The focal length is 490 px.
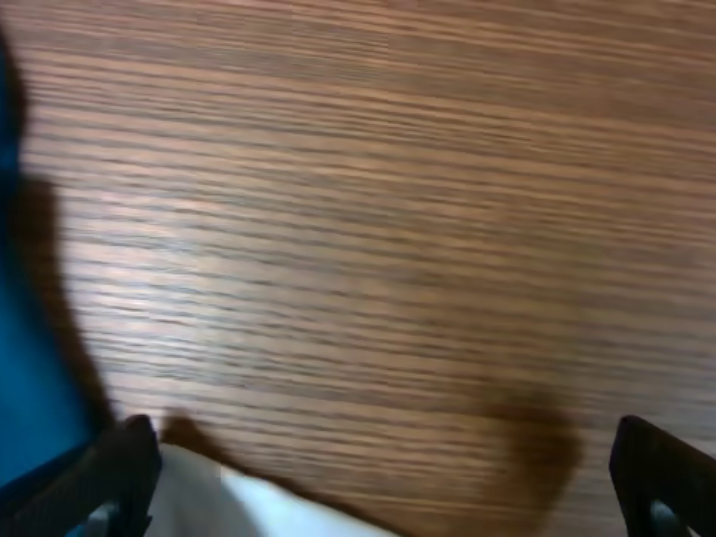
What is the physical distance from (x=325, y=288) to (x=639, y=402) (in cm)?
7.7

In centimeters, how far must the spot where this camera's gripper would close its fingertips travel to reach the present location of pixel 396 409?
1.5

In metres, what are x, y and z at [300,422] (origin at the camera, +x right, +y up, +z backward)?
(-0.013, -0.035, -0.109)

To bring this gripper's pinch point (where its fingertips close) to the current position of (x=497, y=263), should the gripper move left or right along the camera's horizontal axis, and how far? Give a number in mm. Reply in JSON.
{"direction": "right", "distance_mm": 28}

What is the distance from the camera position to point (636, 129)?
118 millimetres

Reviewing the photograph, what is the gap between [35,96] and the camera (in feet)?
0.41

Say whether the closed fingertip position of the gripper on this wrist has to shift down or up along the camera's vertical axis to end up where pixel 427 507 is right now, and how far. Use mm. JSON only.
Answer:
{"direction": "down", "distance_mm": 19}

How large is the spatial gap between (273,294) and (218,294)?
1.3 centimetres

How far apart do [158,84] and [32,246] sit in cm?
4.9

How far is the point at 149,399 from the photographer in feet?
0.36

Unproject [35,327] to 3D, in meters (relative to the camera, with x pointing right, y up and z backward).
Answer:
(-0.069, -0.013, -0.108)

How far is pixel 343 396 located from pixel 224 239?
0.05 meters

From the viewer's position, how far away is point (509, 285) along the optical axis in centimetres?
11.3

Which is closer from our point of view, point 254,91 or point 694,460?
point 694,460

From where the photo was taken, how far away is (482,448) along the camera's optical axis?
0.352 ft

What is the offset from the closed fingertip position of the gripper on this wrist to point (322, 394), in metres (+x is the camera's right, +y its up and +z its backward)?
(-0.013, 0.005, -0.015)

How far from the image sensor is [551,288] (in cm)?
11.3

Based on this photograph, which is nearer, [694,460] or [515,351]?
[694,460]

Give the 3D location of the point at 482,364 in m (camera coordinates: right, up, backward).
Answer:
(0.029, -0.022, -0.110)

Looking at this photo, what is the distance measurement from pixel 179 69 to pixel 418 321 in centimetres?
8.6

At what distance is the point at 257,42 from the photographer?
0.408 feet

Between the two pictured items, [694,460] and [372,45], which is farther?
[372,45]

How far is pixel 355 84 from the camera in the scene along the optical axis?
0.400 ft

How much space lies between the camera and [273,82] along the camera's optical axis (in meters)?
0.12

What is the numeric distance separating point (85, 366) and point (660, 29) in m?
0.17
